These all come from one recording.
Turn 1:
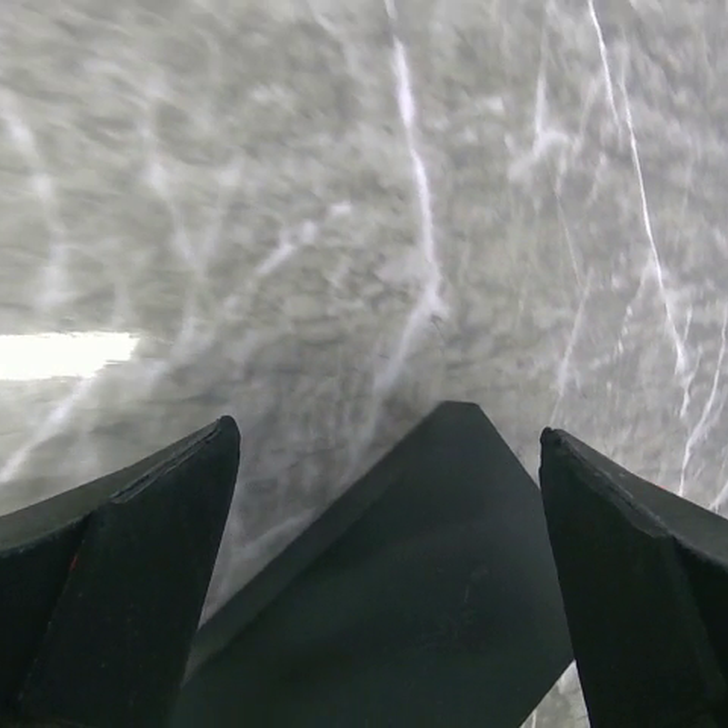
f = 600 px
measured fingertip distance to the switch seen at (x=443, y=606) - 7.5 centimetres
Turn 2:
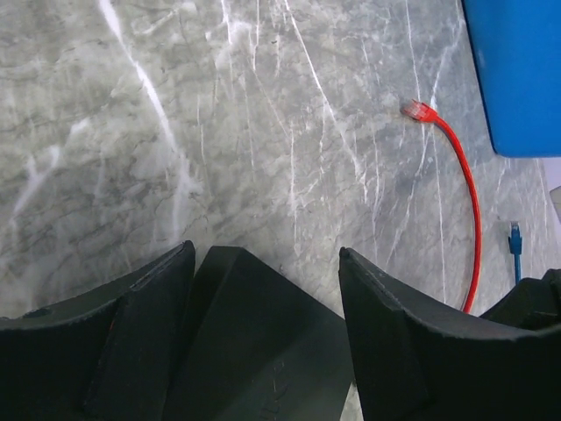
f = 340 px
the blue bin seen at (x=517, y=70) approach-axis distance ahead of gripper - 27.3 centimetres
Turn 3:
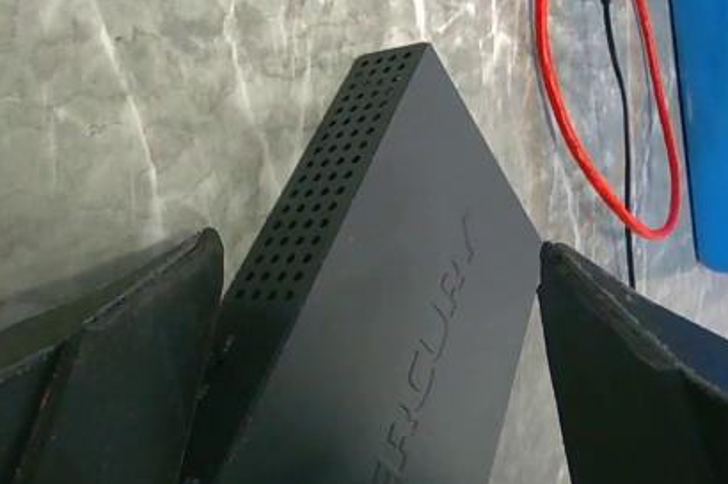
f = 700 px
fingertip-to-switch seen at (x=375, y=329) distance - 2.5 centimetres
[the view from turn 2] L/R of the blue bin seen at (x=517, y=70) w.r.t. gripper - Right
